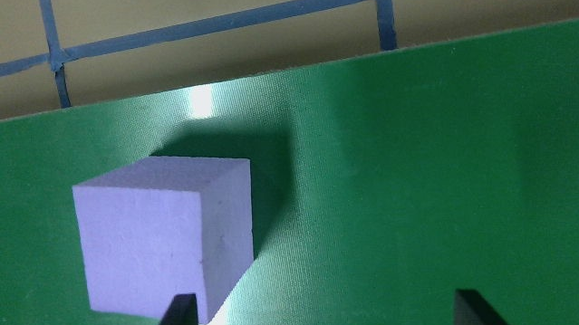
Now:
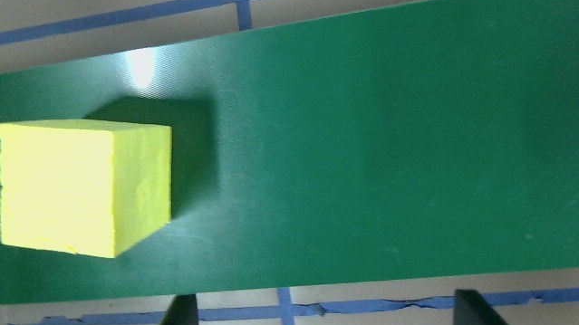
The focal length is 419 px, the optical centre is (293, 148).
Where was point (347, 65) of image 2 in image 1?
[561, 89]
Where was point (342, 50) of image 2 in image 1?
[555, 69]
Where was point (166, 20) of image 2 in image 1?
[289, 22]
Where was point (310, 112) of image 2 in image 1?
[507, 146]
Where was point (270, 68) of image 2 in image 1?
[457, 92]
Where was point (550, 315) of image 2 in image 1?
out of view
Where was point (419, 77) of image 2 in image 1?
out of view
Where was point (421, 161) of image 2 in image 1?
out of view
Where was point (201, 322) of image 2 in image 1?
out of view
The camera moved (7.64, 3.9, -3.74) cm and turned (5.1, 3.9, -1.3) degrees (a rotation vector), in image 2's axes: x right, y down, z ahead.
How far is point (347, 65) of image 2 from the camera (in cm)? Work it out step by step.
Match in image 1: (561, 89)
Lens distortion: small
With the camera's turn undone = (561, 89) rotated by (-5.1, -3.9, 1.3) degrees = (521, 134)
Shift in x = 521 − 347 = 174 px
Pixels from centre = 521 − 293 = 228 px
Depth = (focal length × move right − pixels from centre × move ahead) / shift = (419 × 7.64 − 228 × (-3.74)) / 174 = (3201.16 − (-852.72)) / 174 = 4053.88 / 174 = 23.3 cm
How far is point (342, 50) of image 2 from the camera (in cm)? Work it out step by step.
Match in image 1: (555, 69)
Lens distortion: small
With the camera's turn undone = (555, 69) rotated by (-5.1, -3.9, 1.3) degrees = (515, 115)
Shift in x = 515 − 342 = 173 px
Pixels from centre = 515 − 293 = 222 px
Depth = (focal length × move right − pixels from centre × move ahead) / shift = (419 × 7.64 − 222 × (-3.74)) / 173 = (3201.16 − (-830.28)) / 173 = 4031.44 / 173 = 23.3 cm
